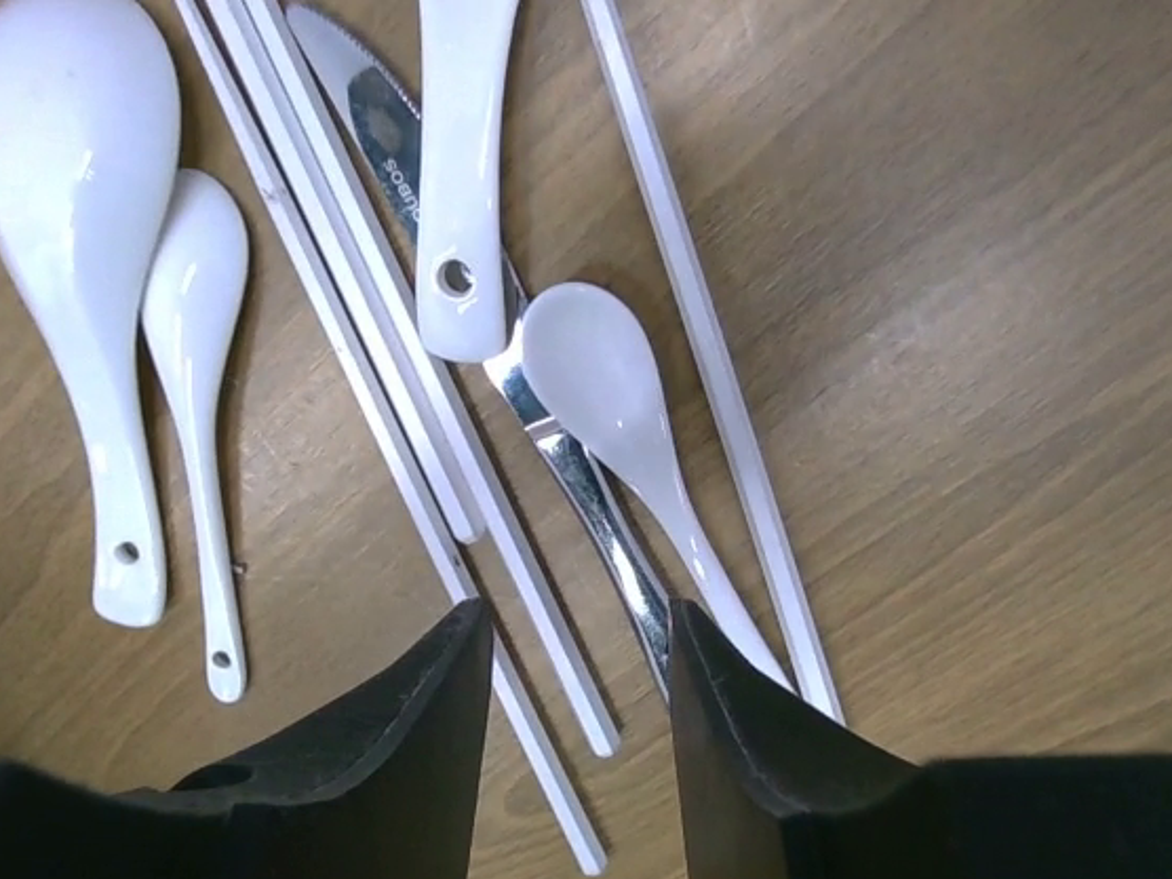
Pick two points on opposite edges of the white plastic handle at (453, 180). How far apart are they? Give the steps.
Actual size ≈ 1.5 cm
Opposite edges: (419, 180), (497, 181)
Size in the image = √((497 - 419)² + (181 - 180)²) = 78 px
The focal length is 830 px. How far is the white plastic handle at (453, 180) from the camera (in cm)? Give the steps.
Depth = focal length · actual size / size in the image = 830 · 1.5 / 78 = 16.0 cm
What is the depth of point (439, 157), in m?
0.153
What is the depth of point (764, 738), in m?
0.083
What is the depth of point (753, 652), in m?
0.196
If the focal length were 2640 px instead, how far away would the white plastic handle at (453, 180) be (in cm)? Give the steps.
Depth = focal length · actual size / size in the image = 2640 · 1.5 / 78 = 50.8 cm
